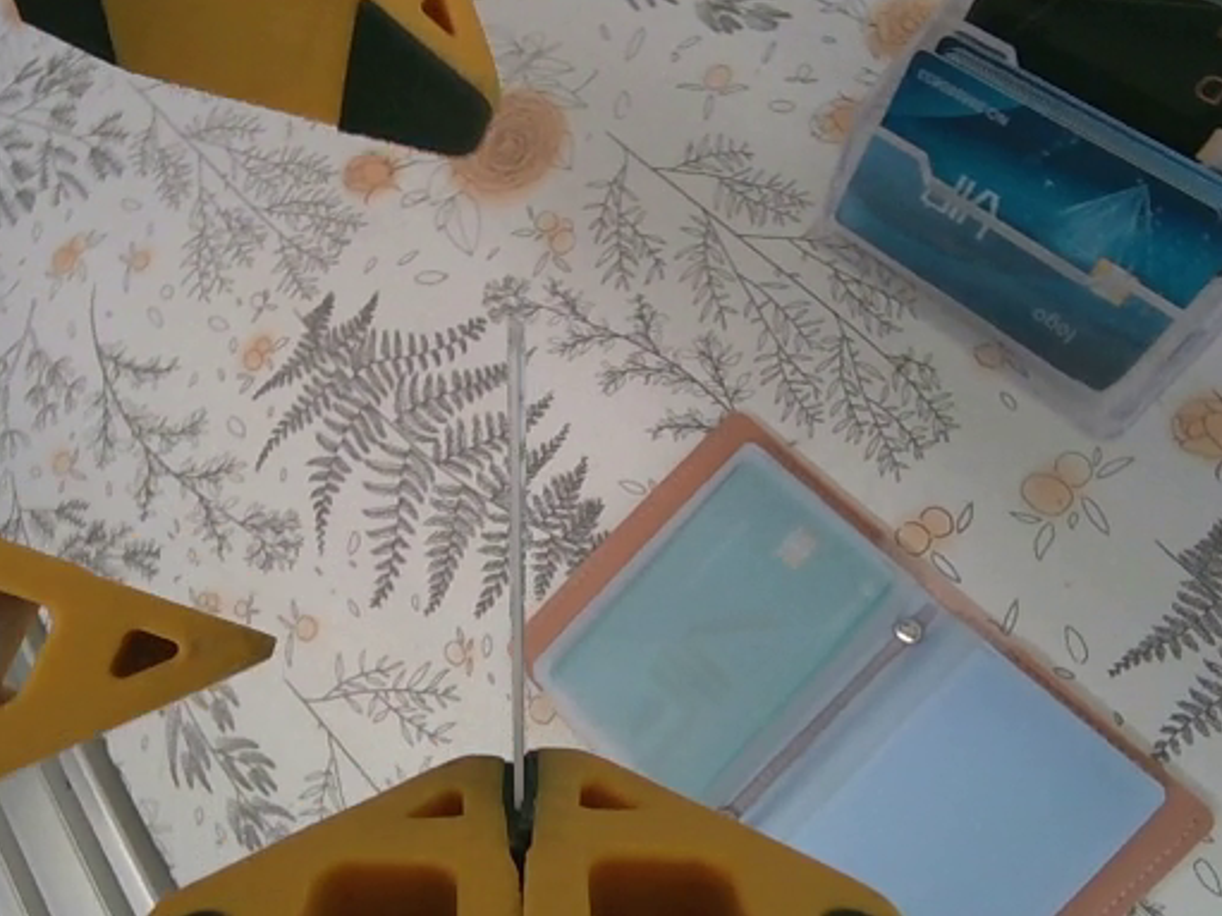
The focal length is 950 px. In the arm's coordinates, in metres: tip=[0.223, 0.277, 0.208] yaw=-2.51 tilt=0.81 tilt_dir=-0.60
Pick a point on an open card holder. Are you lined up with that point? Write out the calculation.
Open card holder: at (649, 524)
Where the gripper would land, going straight down: (741, 761)
Gap right in the picture ~ -0.023 m
Gap up in the picture ~ 0.069 m
Picture right, in the arm's axes = (cos(yaw), sin(yaw)) = (cos(-2.51), sin(-2.51)) = (-0.807, -0.590)
Picture up, in the arm's axes = (-sin(yaw), cos(yaw)) = (0.590, -0.807)
Move = gap right * picture right + gap up * picture up = -0.023 * (-0.807, -0.590) + 0.069 * (0.590, -0.807) = (0.059, -0.042) m
New position = tip + move = (0.223, 0.277) + (0.059, -0.042) = (0.282, 0.235) m
Distance to move = sqrt(0.059**2 + (-0.042)**2) = 0.072 m
Lined up (within 0.02 m)? 0.072 >= 0.02, so no
